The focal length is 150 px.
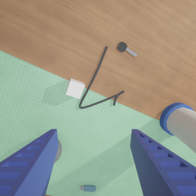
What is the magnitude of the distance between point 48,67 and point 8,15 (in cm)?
11.8

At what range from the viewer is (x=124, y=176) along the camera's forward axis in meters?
0.438

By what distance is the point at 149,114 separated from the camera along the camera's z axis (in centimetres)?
39.1

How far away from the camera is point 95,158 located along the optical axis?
40.2 cm

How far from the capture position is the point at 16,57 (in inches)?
11.81

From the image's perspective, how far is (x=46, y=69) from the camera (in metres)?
0.315

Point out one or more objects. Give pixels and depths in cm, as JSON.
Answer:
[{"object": "USB stick", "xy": [88, 188], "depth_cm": 41.5}, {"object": "block", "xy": [75, 88], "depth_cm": 30.6}, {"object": "key", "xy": [125, 48], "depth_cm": 33.0}]

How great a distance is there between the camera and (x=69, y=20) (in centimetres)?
29.7

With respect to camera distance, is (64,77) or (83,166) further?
(83,166)

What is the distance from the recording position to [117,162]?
0.419m

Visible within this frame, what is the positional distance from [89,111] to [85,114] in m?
0.013

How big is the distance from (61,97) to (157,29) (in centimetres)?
26.5

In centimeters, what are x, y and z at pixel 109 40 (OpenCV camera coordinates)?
(2.5, -12.5, 32.2)

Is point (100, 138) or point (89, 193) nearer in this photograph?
point (100, 138)

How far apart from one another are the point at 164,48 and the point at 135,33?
81 millimetres

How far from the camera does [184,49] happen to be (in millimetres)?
359

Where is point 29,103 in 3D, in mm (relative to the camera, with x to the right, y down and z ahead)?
(-156, 12, 330)
